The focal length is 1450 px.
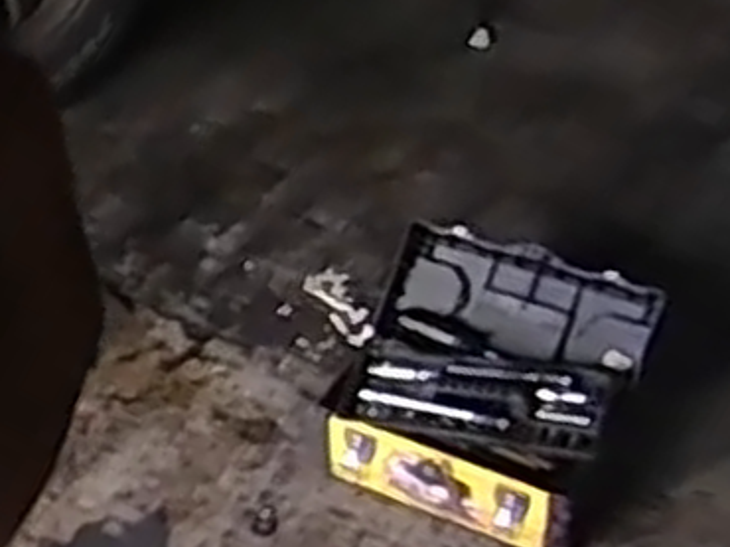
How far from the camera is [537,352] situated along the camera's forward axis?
6.356ft

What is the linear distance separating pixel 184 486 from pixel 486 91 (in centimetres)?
105.3

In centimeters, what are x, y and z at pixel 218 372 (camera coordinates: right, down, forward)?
(-21.0, 14.1, 207.0)

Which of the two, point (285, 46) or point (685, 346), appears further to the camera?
point (285, 46)

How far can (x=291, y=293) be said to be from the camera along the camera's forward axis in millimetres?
2171

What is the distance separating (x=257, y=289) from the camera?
2186mm

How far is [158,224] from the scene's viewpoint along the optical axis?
7.633 feet

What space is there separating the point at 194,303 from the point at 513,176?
558 mm

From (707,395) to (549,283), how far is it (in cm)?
32.1

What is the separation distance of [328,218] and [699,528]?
0.810 meters

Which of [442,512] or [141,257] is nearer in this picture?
[442,512]

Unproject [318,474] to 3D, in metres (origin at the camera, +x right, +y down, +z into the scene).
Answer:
(-0.061, 0.269, 1.938)

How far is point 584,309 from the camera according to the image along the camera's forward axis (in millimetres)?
1920

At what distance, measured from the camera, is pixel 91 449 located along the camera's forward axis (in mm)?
1946

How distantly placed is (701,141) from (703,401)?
21.69 inches

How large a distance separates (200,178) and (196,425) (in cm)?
51.8

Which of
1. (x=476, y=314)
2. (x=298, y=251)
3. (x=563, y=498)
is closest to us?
(x=563, y=498)

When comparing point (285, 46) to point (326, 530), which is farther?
point (285, 46)

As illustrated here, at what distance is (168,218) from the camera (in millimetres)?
2338

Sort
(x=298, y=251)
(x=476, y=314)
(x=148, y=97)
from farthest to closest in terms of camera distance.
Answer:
(x=148, y=97)
(x=298, y=251)
(x=476, y=314)

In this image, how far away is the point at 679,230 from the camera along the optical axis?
227.6cm

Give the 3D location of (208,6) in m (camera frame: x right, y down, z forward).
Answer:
(-0.280, -0.472, 2.608)

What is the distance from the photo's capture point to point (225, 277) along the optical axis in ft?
7.350
